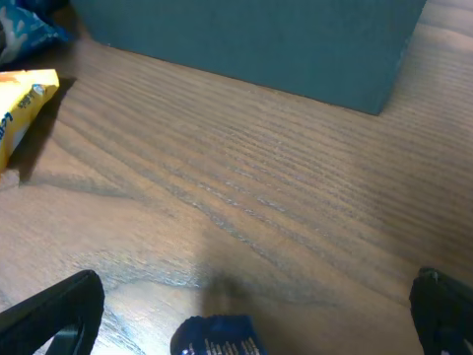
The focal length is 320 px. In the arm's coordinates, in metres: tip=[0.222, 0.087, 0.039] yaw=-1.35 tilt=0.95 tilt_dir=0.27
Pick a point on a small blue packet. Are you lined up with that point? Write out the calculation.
Small blue packet: pixel (223, 338)
Spot straight below the gripper: (262, 314)
Error right in the image ≈ -0.014 m
Error up in the image ≈ -0.010 m
Image right, in the arm's axes = (cos(yaw), sin(yaw)) = (cos(-1.35), sin(-1.35)) = (0.219, -0.976)
Image up, in the arm's axes = (-sin(yaw), cos(yaw)) = (0.976, 0.219)
Move = error right × image right + error up × image up = -0.014 × (0.219, -0.976) + (-0.010) × (0.976, 0.219) = (-0.013, 0.011) m
New position = tip + move = (0.222, 0.087) + (-0.013, 0.011) = (0.209, 0.098) m
Distance to move = √((-0.013)² + 0.011²) = 0.017 m
Lined up (within 0.02 m)? 0.017 < 0.02, so yes
